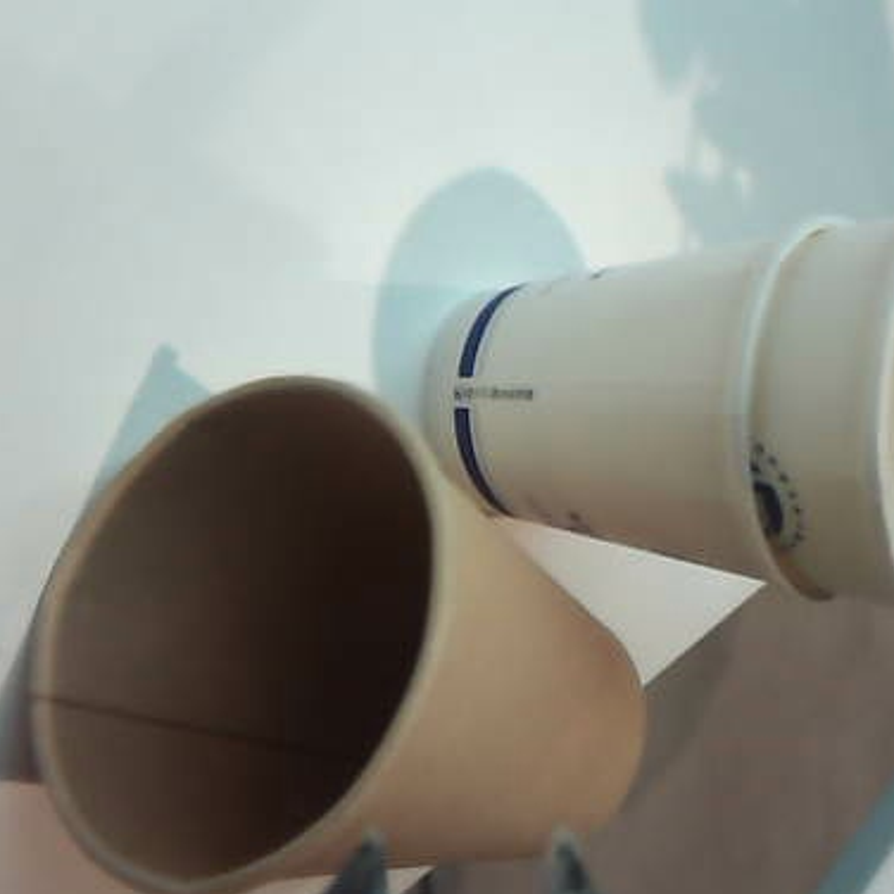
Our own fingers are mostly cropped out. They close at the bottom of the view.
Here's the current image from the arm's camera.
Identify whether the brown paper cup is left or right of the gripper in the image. Left.
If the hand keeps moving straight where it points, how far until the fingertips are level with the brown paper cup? About 4.0 in.
